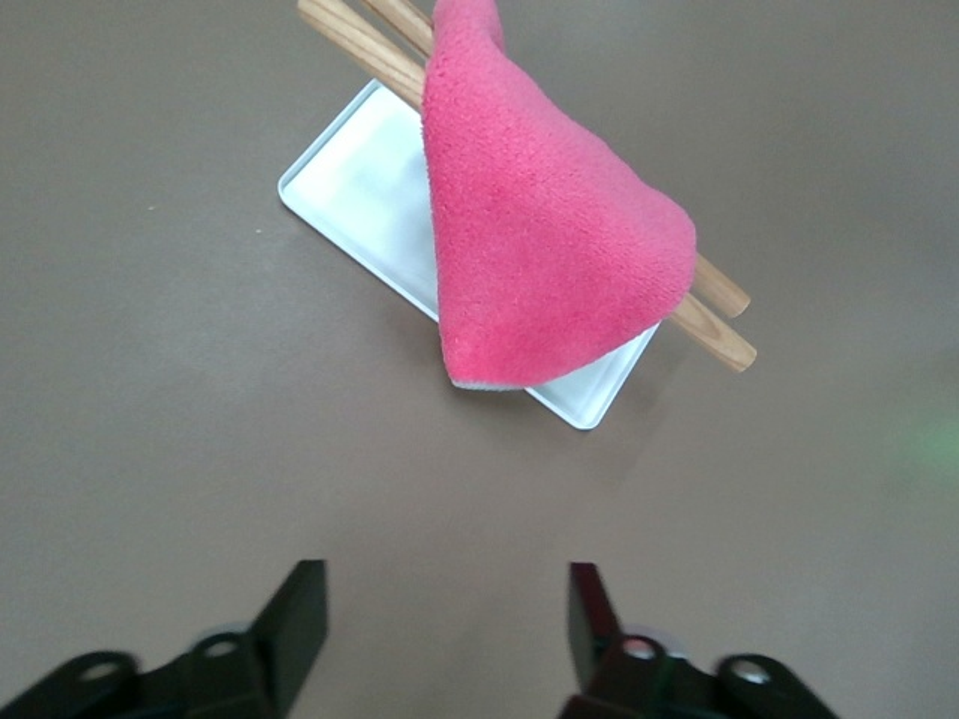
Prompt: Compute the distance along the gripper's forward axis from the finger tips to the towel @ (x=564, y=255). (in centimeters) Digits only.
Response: 8.8

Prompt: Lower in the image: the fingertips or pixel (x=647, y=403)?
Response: the fingertips

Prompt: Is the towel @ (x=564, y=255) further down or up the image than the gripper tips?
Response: up

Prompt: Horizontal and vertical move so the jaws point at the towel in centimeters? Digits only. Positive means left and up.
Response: (-4.4, 10.1)

